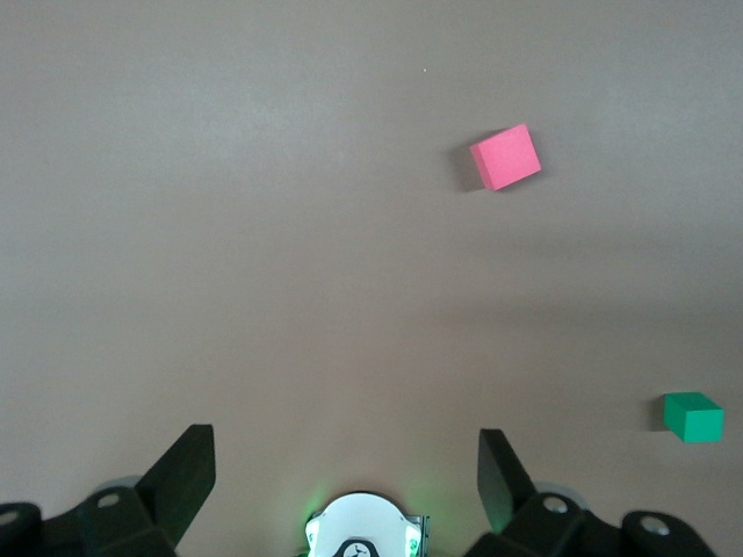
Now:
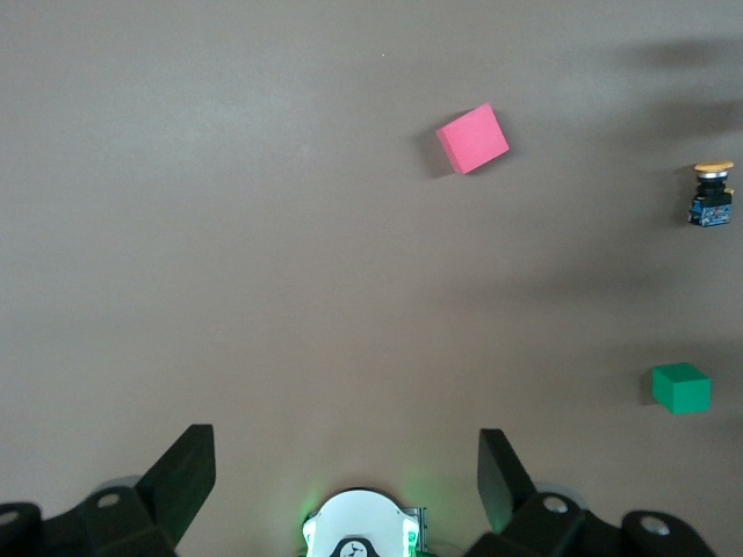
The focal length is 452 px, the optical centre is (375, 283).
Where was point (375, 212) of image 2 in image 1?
[404, 221]
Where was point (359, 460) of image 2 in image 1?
[367, 463]
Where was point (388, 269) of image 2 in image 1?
[412, 277]
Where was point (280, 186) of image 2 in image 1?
[313, 188]
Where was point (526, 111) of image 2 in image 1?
[559, 134]
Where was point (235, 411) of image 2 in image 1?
[249, 405]
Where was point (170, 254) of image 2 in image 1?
[200, 247]
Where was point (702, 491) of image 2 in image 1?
[708, 523]
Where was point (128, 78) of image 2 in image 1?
[177, 74]
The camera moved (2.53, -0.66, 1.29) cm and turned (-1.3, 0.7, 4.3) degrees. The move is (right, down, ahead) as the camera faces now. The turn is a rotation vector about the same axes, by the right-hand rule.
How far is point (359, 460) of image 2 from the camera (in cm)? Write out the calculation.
Same point in image 1: (367, 463)
Lens distortion: small
Without the rotation = (367, 463) rotated by (1.3, -0.7, -4.3) degrees = (375, 452)
Disparity in x = 375 - 359 = 16 px
Pixels from centre = 375 - 375 = 0 px
Depth = (focal length · move right - pixels from centre · move ahead) / disparity = (452 · 2.53 - 0 · 1.29) / 16 = (1143.56 - 0) / 16 = 1143.56 / 16 = 71.5 cm
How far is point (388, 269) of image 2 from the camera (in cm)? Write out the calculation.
Same point in image 1: (412, 277)
Lens distortion: small
Without the rotation = (412, 277) rotated by (1.3, -0.7, -4.3) degrees = (406, 264)
Disparity in x = 406 - 388 = 18 px
Pixels from centre = 406 - 375 = 31 px
Depth = (focal length · move right - pixels from centre · move ahead) / disparity = (452 · 2.53 - 31 · 1.29) / 18 = (1143.56 - 39.99) / 18 = 1103.57 / 18 = 61.3 cm
